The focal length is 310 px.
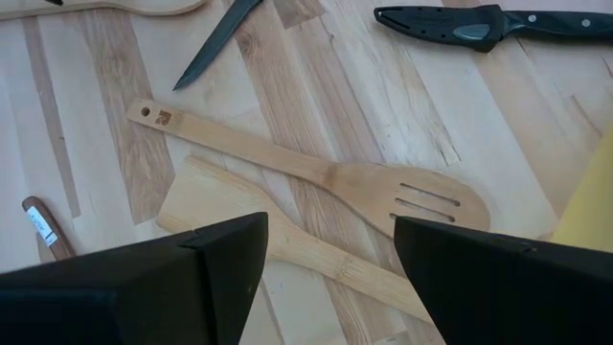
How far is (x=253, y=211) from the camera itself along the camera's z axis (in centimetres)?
24.9

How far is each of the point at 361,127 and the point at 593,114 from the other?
0.574ft

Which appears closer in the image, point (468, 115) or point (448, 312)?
point (448, 312)

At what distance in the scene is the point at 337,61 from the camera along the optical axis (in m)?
0.27

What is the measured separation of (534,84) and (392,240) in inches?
6.59

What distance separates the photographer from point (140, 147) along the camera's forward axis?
0.899 ft

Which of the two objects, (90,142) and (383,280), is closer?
(383,280)

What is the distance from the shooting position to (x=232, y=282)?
3.09 inches

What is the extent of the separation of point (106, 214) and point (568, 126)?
0.38m

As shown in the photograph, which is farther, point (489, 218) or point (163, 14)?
point (163, 14)

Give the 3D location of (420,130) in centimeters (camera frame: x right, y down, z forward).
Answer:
(9.0, -3.5, 24.9)

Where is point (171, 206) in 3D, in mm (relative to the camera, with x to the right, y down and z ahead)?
(-113, 27, 259)

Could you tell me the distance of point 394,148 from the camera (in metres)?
0.25

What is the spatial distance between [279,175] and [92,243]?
17.1 centimetres

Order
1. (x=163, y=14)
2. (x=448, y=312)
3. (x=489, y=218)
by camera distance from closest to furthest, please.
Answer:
(x=448, y=312) → (x=489, y=218) → (x=163, y=14)

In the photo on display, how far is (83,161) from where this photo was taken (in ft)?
0.91

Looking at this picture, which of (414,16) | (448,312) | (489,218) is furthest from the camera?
(414,16)

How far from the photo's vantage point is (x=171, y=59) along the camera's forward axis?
286mm

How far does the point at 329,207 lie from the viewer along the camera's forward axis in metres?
0.24

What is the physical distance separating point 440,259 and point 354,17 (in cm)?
24.7

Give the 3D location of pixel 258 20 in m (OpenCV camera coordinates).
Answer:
(-0.045, -0.140, 0.283)

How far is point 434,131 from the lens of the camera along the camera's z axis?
0.25 meters

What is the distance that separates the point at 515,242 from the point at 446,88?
0.21 metres
